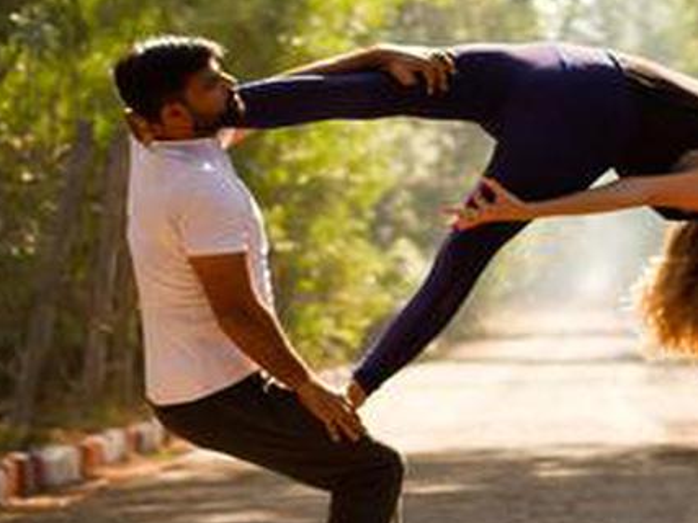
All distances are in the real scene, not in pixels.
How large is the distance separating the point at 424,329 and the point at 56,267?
36.7ft

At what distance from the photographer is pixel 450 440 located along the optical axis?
22142mm

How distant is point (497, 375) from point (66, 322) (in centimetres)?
1699

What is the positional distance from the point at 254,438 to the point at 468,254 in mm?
851

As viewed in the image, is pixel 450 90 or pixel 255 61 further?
pixel 255 61

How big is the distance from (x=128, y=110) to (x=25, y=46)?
30.8 ft

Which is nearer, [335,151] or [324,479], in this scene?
[324,479]

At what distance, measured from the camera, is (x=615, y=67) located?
848cm

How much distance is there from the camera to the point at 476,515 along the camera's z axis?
14.4m

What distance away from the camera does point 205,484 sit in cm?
1788

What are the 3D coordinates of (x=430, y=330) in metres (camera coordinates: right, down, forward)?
(0.23, 0.20, 8.55)

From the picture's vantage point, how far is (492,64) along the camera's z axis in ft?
27.5

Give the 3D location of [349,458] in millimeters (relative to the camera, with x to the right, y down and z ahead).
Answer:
(0, 543, 8237)

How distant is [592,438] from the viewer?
21.8 metres

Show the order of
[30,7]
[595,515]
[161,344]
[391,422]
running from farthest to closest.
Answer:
[391,422] > [30,7] > [595,515] > [161,344]

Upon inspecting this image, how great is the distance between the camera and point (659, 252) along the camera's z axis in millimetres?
9348

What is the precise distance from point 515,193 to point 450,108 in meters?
0.33

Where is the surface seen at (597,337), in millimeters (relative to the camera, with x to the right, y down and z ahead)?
(5439, 1665, 65253)

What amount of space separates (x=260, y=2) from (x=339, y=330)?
824 cm

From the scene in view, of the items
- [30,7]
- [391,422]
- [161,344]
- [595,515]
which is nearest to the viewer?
[161,344]

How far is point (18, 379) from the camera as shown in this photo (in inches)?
786

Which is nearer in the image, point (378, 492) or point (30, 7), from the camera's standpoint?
point (378, 492)

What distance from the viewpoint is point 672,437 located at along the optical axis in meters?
22.0
